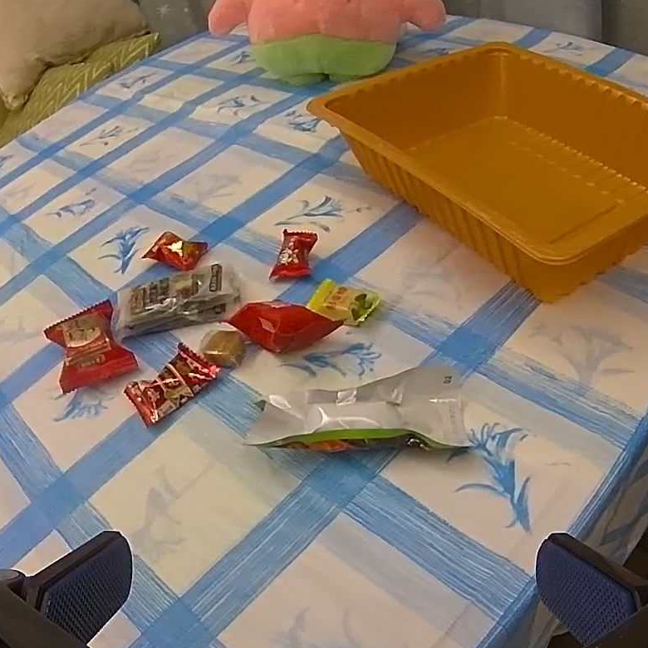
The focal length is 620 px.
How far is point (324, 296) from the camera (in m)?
0.40
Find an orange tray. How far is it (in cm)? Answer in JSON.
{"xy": [545, 165], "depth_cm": 47.0}
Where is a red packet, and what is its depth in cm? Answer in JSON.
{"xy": [93, 356], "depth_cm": 38.1}
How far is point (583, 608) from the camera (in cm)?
10.9
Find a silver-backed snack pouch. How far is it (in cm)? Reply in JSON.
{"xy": [416, 409], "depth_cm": 31.3}
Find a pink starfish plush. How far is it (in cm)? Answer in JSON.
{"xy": [319, 15], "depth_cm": 55.2}
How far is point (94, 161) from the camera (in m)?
0.62
